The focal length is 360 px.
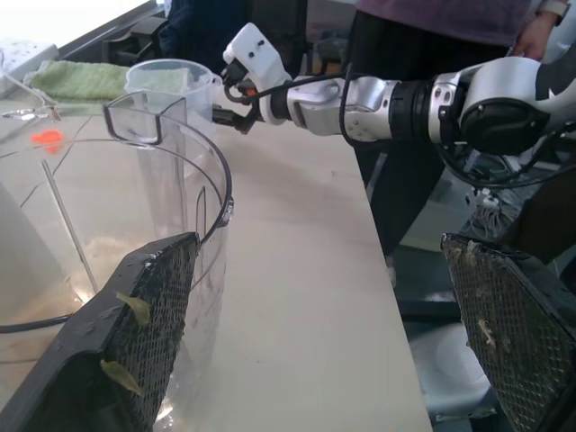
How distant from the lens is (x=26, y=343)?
91 mm

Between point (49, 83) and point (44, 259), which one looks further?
point (49, 83)

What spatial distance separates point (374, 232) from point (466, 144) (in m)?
0.132

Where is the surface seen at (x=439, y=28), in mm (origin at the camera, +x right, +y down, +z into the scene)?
(305, -379, 696)

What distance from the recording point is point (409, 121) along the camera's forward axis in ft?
1.136

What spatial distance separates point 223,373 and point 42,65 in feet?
1.892

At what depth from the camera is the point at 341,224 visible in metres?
0.407

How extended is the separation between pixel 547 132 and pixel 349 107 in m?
0.174

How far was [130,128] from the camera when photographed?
0.184 metres

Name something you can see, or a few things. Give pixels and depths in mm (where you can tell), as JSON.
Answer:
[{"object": "clear blender jar", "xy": [181, 206]}, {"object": "person", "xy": [424, 35]}, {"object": "desk", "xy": [306, 296], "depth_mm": 327}, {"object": "green towel", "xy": [81, 79], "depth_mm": 550}]

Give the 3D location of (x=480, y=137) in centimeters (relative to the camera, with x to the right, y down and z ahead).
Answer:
(16.9, -7.1, 30.7)

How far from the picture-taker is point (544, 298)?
0.064 metres

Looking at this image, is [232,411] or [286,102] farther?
[286,102]

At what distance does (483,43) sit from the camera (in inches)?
27.88

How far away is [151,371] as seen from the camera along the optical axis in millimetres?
69

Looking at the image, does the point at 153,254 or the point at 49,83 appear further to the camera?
the point at 49,83

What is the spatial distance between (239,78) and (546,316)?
39.6 cm

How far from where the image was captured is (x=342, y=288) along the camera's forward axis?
0.339m
